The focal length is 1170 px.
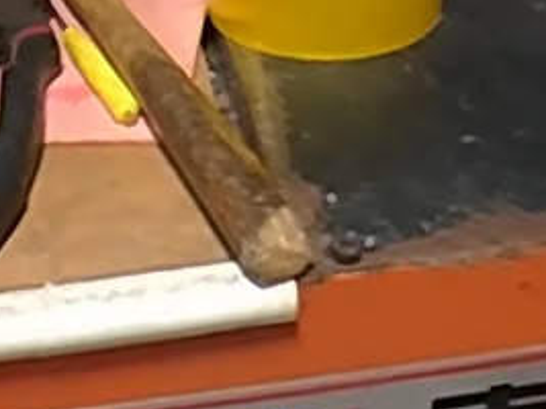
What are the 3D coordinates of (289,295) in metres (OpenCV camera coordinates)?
(0.005, 0.030, 0.385)

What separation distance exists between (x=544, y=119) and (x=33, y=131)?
196 millimetres

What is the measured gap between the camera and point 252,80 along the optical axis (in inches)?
19.08

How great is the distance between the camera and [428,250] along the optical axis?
0.40 metres

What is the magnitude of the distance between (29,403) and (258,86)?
164 millimetres

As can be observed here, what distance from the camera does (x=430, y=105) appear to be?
0.47 m

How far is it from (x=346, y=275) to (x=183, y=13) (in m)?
0.20

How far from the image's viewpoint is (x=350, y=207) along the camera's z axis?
41.2 centimetres

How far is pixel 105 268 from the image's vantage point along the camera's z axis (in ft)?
1.29

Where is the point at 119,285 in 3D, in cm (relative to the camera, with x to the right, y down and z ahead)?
(-5.0, 2.6, 38.2)

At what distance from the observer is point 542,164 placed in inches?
17.03

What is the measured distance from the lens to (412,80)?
0.48 m

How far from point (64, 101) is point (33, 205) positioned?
73 millimetres

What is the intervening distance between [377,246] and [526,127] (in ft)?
0.32

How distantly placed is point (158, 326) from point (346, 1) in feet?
0.60

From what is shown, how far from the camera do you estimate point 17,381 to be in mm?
386

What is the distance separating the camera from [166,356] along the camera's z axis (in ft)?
1.28

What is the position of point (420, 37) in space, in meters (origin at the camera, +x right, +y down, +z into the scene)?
(0.064, -0.073, 0.512)
